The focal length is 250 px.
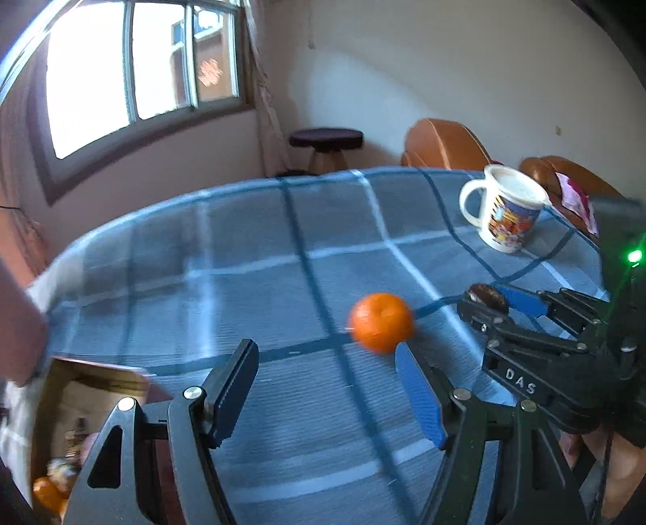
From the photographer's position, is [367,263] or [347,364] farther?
[367,263]

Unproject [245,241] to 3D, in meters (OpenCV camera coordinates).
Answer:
(-0.088, -0.041, 0.264)

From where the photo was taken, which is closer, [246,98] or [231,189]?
[231,189]

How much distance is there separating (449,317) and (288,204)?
0.700 ft

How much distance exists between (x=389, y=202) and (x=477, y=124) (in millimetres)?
2348

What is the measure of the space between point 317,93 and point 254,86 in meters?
0.595

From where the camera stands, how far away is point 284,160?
219.3 centimetres

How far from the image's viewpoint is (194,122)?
3.885ft

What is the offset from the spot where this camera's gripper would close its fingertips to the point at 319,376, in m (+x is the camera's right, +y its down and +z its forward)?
(-0.004, 0.037, 0.041)

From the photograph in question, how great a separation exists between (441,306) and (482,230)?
17.6 centimetres

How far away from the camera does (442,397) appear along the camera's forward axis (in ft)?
0.240

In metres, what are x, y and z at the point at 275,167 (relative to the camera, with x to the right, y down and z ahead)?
(-0.486, -1.078, 2.209)

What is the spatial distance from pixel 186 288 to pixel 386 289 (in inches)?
8.00

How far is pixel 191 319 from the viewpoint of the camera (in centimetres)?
20.5

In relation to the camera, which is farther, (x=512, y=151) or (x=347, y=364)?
(x=512, y=151)

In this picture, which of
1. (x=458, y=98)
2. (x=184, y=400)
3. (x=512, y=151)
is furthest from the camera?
(x=512, y=151)

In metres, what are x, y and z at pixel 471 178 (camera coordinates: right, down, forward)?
(0.244, -0.167, 0.338)

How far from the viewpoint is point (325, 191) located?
295mm

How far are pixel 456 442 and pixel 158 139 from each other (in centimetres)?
153.3

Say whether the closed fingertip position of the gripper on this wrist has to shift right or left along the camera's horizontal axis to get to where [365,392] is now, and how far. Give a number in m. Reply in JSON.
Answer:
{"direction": "right", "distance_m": 0.029}

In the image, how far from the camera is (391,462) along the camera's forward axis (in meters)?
0.121

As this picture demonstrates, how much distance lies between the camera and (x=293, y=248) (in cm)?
26.7

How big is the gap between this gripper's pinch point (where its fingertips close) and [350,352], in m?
0.064

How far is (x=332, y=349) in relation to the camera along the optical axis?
0.620 ft

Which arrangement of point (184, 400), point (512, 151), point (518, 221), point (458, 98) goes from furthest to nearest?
point (512, 151) > point (458, 98) > point (518, 221) > point (184, 400)

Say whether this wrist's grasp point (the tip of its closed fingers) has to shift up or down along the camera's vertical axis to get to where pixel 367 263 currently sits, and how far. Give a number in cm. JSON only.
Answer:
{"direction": "up", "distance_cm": 5.1}

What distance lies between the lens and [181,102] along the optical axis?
1.116 m
